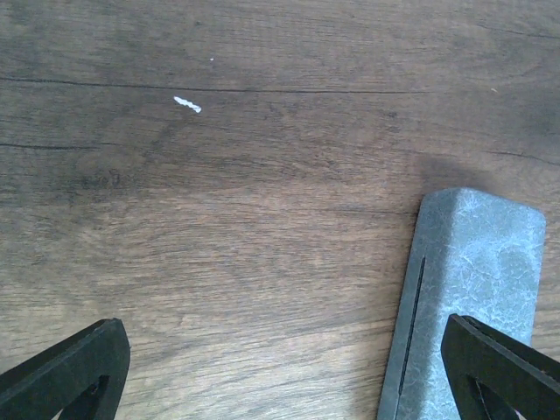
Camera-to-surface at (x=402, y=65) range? 21.8 centimetres
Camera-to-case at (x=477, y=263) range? 18.3 centimetres
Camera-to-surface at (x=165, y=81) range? 17.9 centimetres
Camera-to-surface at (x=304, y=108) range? 19.9 centimetres
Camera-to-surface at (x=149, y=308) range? 17.1 centimetres
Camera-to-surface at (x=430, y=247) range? 19.3 centimetres
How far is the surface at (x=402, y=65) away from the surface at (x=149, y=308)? 20.8 centimetres
